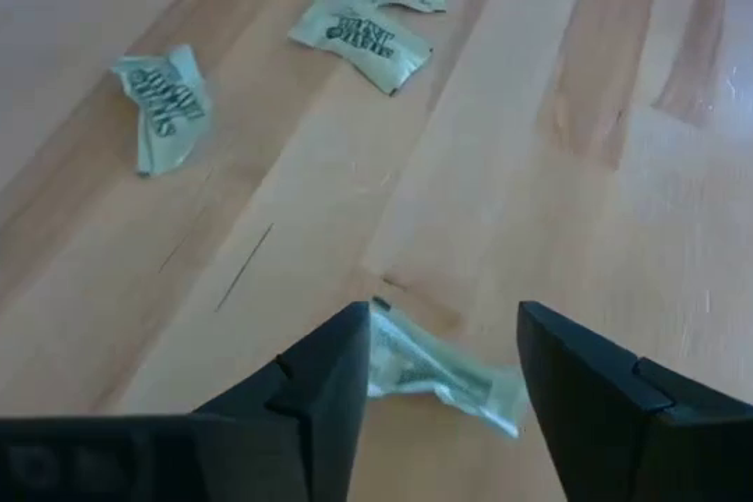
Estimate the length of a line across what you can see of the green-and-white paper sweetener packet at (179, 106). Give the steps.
True span ≈ 2.5 cm
Edges: (139, 116), (208, 99)
Apparent span = √((208 − 139)² + (116 − 99)²) = 71 px
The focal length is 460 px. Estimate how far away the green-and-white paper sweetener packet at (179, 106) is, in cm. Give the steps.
Depth = focal length × true span / apparent span = 460 × 2.5 / 71 = 16.2 cm
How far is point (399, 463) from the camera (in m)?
0.140
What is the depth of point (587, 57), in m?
0.231
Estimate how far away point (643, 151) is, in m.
0.212
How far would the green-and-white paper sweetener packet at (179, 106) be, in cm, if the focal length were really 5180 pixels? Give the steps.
Depth = focal length × true span / apparent span = 5180 × 2.5 / 71 = 182.4 cm
